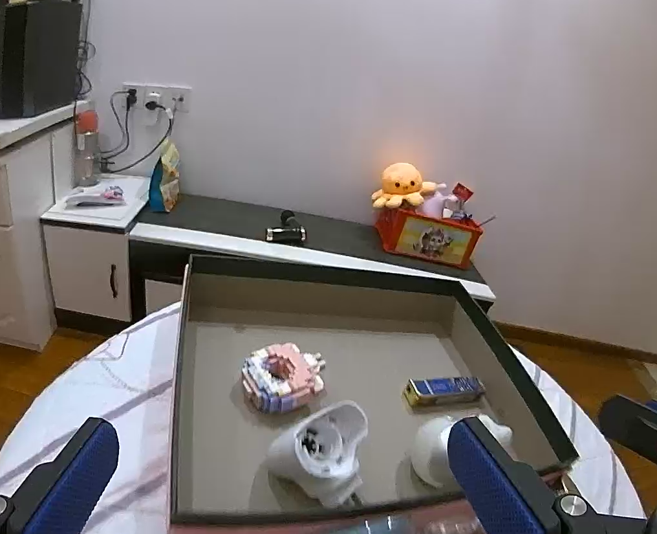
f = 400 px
At what distance from the camera does the surface at (576, 286) appear (cm)? Answer: It's 173.8cm away.
From where this photo was taken, how far away is the surface at (455, 392) (cm)? Answer: Somewhere near 32.0cm.
Depth to the orange plush octopus at (399, 184), please. Report lengths in cm. Answer: Roughly 125.6cm from the viewpoint.
the camera and the surface at (345, 333) more than 50cm apart? Answer: no
Of the pink block donut at (282, 375) and the dark-rimmed box at (341, 333), which has the smaller depth? Answer: Closer: the pink block donut
Looking at this photo, what's the depth of the low dark cabinet at (322, 242) (cm)? Answer: Looks like 125.9cm.
